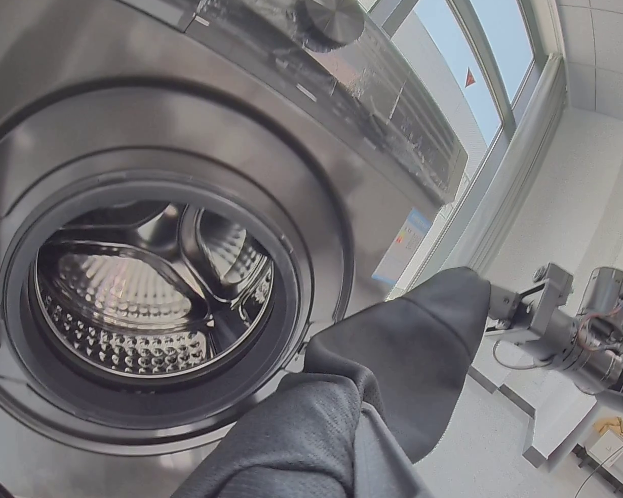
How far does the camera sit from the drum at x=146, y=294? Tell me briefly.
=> Around 50.1 centimeters.
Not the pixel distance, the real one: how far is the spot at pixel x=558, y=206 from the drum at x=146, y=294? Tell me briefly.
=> 277.2 centimeters or so.
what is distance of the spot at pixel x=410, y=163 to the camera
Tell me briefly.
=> Approximately 29.0 centimeters.
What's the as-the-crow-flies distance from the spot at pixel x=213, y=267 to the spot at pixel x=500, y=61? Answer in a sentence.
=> I'd say 216.1 centimeters.
